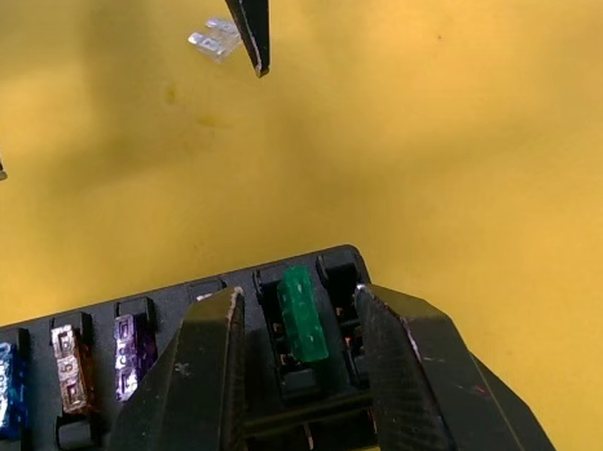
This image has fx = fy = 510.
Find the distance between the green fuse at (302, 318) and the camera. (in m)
Roughly 0.107 meters.
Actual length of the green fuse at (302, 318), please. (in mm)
Roughly 22 millimeters.
